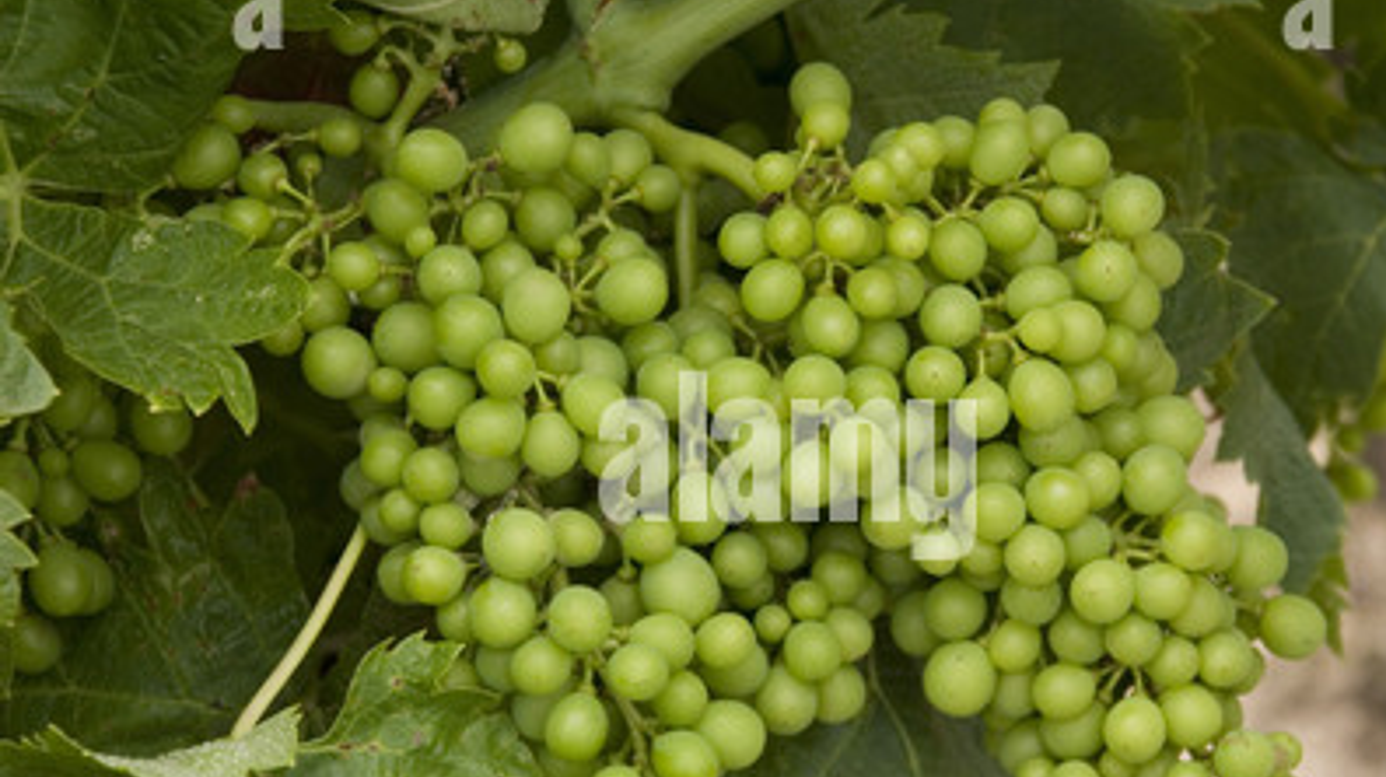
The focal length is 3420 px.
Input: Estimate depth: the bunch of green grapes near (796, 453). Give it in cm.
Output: 59.6 centimeters
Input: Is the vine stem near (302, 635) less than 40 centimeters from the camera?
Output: no
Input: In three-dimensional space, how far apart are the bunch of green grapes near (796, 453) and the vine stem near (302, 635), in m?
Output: 0.099 meters
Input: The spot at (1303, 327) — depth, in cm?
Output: 81.3 centimeters
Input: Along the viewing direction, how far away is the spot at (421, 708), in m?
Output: 0.608 meters
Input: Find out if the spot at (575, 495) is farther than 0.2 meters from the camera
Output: yes
